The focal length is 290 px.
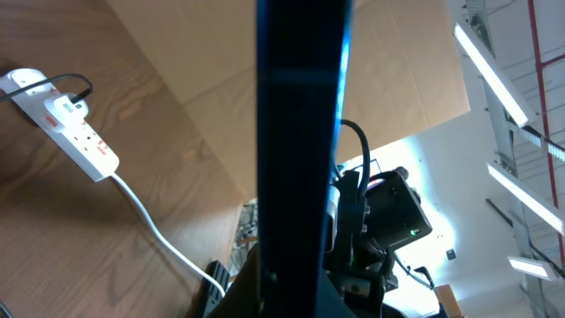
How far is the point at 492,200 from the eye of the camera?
3.927 metres

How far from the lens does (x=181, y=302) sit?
0.581 metres

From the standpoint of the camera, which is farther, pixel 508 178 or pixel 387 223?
pixel 508 178

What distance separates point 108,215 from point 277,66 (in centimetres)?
57.2

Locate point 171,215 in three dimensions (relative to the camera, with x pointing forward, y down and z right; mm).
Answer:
(663, 129, -262)

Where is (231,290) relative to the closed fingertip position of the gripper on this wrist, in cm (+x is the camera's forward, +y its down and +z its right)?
(-2.9, -0.4, -1.1)

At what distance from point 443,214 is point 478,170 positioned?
76.1 cm

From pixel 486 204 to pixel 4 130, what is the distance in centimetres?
483.5

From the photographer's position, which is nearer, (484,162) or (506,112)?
(506,112)

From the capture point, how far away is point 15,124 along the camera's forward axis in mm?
428

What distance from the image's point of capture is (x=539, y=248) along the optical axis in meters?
3.992

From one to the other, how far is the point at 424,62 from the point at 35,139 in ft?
2.869

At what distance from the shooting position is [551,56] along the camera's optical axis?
2.900 m

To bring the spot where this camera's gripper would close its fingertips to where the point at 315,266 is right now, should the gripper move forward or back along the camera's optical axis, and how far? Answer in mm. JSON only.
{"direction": "back", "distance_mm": 36}

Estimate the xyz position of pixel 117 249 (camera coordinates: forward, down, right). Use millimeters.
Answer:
(498, 158, -292)

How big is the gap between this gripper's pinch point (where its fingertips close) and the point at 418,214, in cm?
19.5

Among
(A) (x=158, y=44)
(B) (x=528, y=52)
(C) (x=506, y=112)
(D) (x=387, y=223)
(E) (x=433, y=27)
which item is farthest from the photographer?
(C) (x=506, y=112)

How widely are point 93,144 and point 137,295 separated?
0.278 meters

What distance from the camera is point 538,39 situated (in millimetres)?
2838

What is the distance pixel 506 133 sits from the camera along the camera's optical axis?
3.387 metres

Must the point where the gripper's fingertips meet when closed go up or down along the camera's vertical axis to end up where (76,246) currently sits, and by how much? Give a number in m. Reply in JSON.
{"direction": "down", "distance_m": 0.101}

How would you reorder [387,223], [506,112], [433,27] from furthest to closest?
[506,112] > [433,27] > [387,223]

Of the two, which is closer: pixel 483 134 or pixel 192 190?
pixel 192 190

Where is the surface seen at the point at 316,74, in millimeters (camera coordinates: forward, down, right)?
(46, -14, 5)

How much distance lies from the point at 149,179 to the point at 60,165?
7.57 inches

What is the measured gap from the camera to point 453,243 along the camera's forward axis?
4.260 m

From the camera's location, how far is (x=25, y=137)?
433 mm
